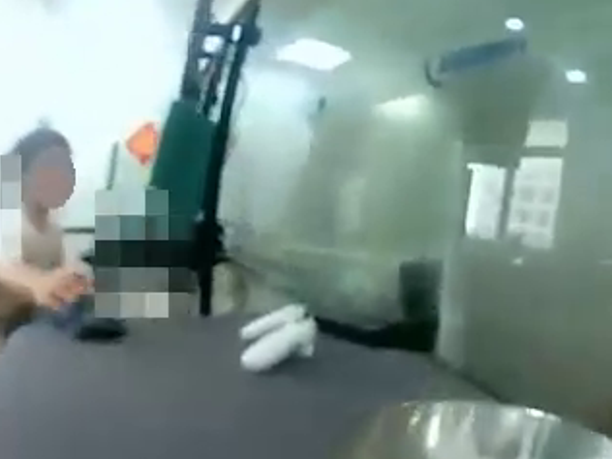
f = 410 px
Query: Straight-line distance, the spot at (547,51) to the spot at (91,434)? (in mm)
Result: 753
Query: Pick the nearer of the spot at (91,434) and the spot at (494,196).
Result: spot at (91,434)
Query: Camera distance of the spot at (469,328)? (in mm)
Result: 616
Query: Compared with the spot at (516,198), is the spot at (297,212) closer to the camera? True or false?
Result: False.
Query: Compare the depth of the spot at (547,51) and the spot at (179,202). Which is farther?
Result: spot at (179,202)
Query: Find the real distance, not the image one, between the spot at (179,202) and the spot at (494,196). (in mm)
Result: 659
